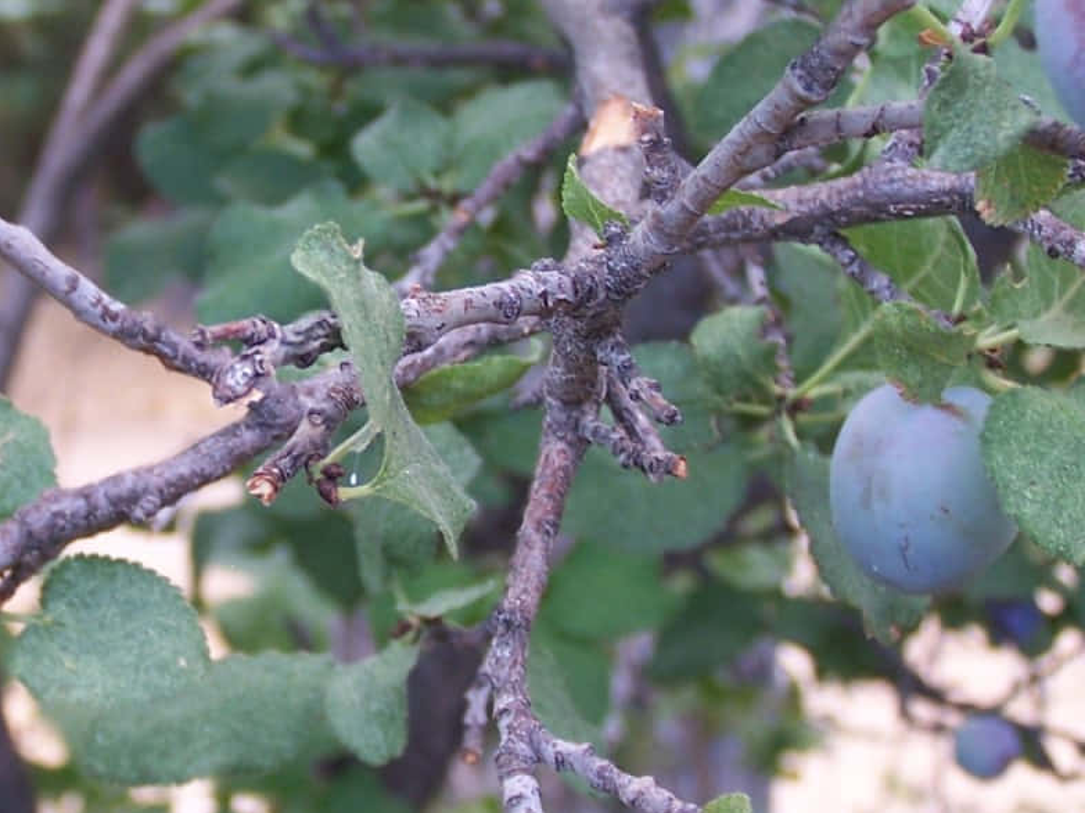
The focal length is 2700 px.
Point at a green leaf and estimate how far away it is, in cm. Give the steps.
Position in the image: (380, 392)
Edge pixels: (320, 226), (451, 551)
Span in the image = √((451 - 320)² + (551 - 226)²) = 350 px
Real span ≈ 4.8 cm
Distance = focal length · real span / span in the image = 2700 · 4.8 / 350 = 37.0 cm
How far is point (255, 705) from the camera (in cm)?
53.4
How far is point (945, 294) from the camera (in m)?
0.444
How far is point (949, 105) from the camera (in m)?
0.361
